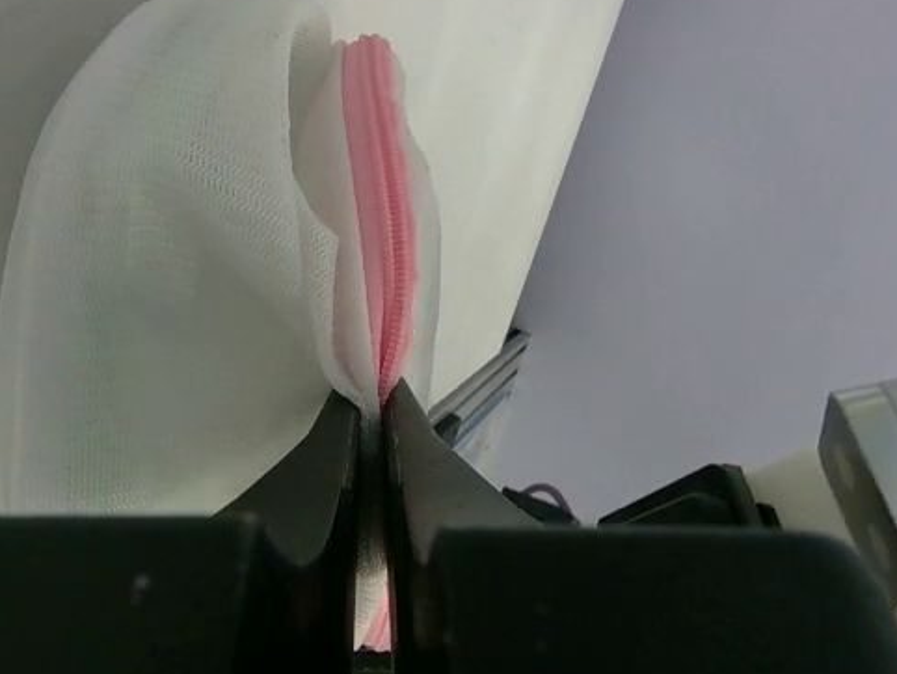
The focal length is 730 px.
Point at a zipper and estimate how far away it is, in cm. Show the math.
Pixel: (373, 114)
Edges: (363, 38), (403, 363)
Size in the image = √((403 - 363)² + (363 - 38)²) = 327 px
True size ≈ 6.3 cm
Depth = focal length × true size / size in the image = 730 × 6.3 / 327 = 14.1 cm
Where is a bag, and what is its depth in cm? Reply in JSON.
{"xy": [224, 252], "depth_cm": 12.7}
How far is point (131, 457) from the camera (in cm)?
13.2
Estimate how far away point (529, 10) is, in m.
0.406
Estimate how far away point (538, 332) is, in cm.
78.7
